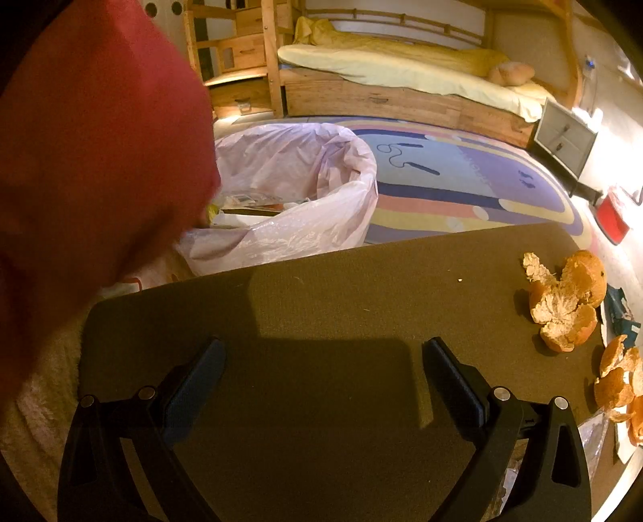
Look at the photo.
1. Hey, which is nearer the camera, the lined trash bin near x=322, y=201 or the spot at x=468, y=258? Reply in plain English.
The spot at x=468, y=258 is closer.
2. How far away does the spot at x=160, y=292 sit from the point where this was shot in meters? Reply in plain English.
Around 0.133 m.
